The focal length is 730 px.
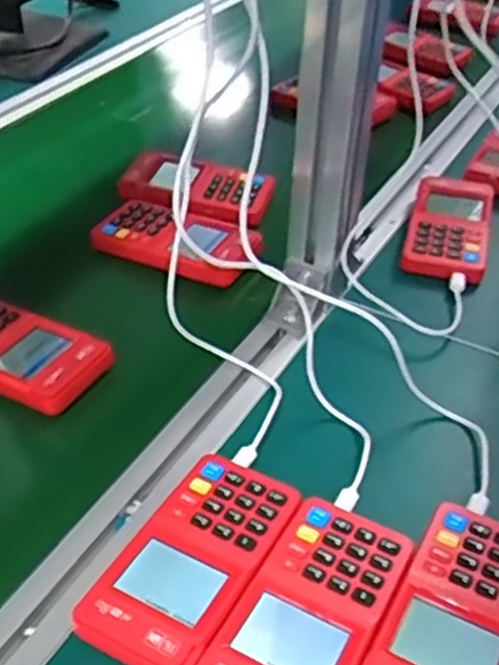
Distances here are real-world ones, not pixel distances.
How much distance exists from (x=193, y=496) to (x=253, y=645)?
0.10 meters

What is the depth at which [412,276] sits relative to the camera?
2.094ft

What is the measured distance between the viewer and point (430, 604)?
367mm

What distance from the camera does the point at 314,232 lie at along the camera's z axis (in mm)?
565

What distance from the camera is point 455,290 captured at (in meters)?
0.62

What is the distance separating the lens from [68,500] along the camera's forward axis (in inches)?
42.58

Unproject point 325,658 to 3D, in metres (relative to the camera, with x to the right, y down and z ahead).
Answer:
(0.037, 0.161, 0.340)

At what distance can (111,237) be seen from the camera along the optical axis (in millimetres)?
644

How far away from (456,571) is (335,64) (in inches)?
12.25

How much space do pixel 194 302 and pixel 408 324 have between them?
18.4 centimetres

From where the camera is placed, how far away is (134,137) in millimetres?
873

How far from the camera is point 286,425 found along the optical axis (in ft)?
1.69

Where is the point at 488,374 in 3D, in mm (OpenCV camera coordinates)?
(185, 36, 567)

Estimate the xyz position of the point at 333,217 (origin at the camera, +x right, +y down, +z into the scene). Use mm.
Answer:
(61, -79, 549)

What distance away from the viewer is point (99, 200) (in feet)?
2.97
